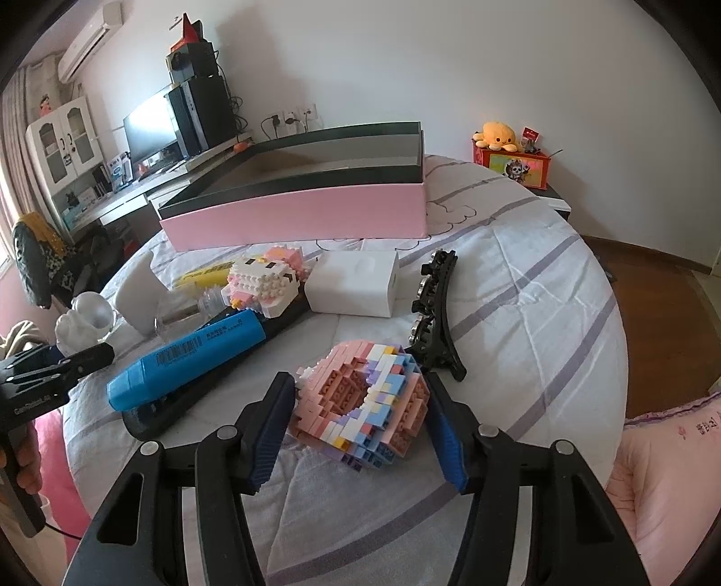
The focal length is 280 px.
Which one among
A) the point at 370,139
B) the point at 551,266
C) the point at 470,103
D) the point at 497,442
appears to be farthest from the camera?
the point at 470,103

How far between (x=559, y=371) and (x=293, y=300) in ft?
0.50

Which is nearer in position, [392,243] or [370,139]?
[392,243]

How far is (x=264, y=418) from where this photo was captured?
0.08 m

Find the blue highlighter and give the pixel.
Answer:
(189, 361)

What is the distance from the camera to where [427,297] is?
145 mm

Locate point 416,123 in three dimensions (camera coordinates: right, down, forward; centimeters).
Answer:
(8.6, -26.0, 32.0)

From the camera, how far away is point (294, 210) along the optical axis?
211 millimetres

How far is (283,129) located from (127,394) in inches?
55.09

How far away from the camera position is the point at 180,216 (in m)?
0.23

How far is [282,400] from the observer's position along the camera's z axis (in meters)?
0.09

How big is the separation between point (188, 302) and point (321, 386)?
13.2cm

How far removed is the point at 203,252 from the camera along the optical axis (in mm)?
254

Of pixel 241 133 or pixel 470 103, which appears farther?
pixel 241 133

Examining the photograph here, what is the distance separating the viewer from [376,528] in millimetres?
78

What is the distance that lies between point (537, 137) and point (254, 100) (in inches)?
53.91

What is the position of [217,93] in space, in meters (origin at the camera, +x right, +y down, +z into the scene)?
(-0.636, -0.996, 0.877)

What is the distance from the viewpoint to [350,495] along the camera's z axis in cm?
8.9
